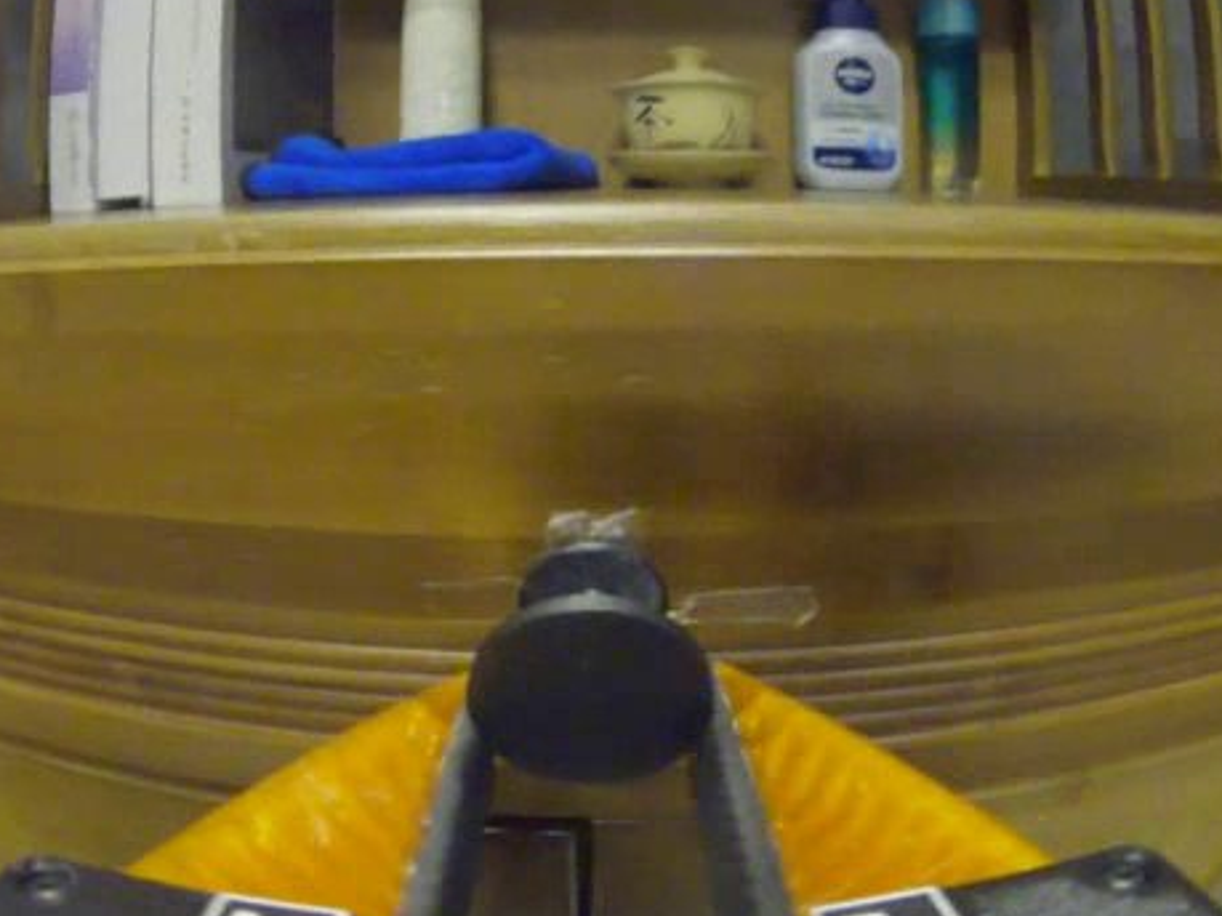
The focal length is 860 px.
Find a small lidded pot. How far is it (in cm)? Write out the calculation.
Pixel: (688, 113)
Endpoints: (618, 118), (757, 118)
Size in pixels = 757 - 618 = 139 px
True size ≈ 7.0 cm
Distance from the camera = focal length * true size / size in pixels = 860 * 7.0 / 139 = 43.3 cm
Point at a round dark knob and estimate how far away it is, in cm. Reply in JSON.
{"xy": [589, 680], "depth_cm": 11.7}
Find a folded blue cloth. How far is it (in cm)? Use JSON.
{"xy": [419, 163], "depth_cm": 35.2}
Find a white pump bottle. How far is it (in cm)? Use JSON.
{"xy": [440, 25], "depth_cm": 43.0}
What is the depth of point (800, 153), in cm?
47.0
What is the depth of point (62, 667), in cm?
16.3
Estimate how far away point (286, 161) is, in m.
0.36
